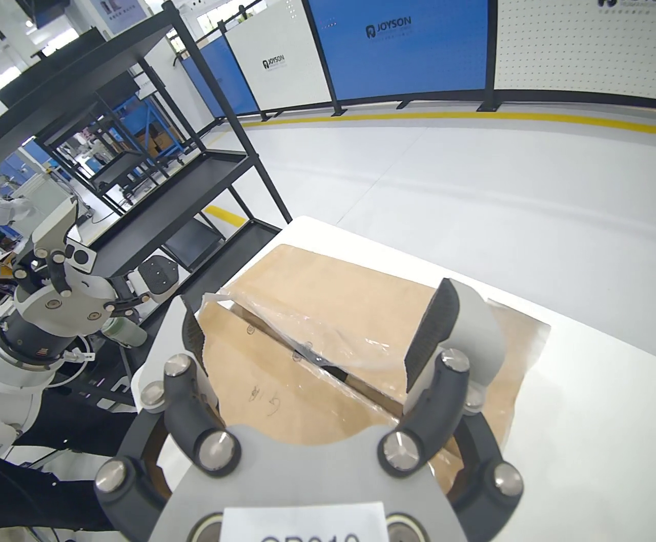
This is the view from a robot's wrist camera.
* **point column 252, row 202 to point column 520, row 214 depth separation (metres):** 0.792
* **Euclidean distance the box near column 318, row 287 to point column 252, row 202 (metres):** 1.773
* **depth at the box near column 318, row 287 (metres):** 0.286
